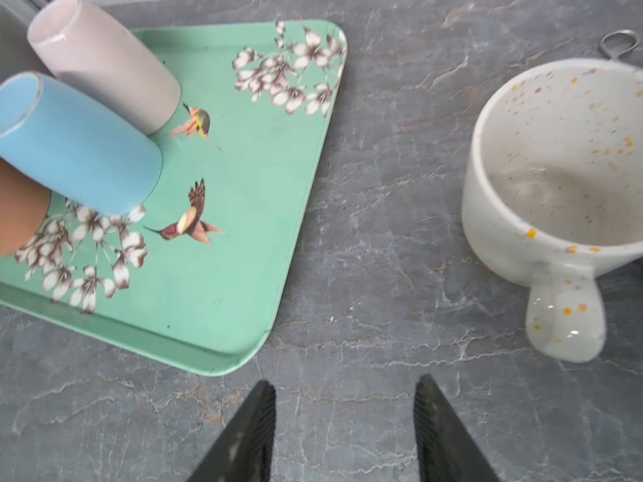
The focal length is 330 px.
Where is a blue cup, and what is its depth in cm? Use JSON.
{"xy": [46, 126], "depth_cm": 23.1}
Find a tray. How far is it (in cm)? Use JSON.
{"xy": [191, 311], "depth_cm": 26.0}
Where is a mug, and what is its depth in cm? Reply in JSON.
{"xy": [593, 164], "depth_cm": 19.5}
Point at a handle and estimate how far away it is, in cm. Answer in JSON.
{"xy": [564, 321], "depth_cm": 12.6}
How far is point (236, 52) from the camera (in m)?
0.358
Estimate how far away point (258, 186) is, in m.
0.286
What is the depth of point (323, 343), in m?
0.230
